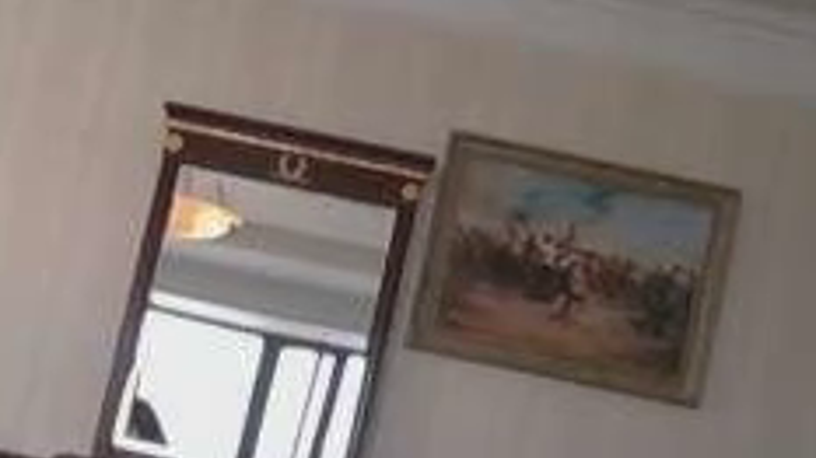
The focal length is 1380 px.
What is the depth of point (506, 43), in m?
3.811
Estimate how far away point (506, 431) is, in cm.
372.2
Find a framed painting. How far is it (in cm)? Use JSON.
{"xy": [572, 267], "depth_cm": 374.8}
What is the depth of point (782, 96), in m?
3.785
